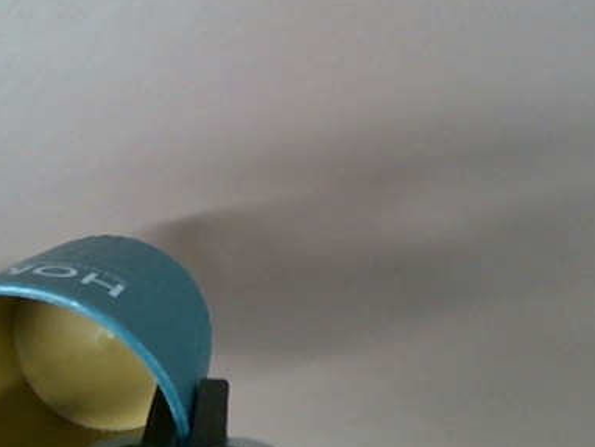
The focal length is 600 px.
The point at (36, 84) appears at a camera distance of twenty-eight centimetres.
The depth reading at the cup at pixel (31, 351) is twenty-one centimetres.
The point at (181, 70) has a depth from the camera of twenty-eight centimetres.
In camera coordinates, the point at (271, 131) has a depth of thirty centimetres.
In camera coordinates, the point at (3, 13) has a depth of twenty-seven centimetres.
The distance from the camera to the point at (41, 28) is twenty-seven centimetres.
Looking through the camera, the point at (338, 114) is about thirty centimetres away.
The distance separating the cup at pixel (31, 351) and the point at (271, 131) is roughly fifteen centimetres.
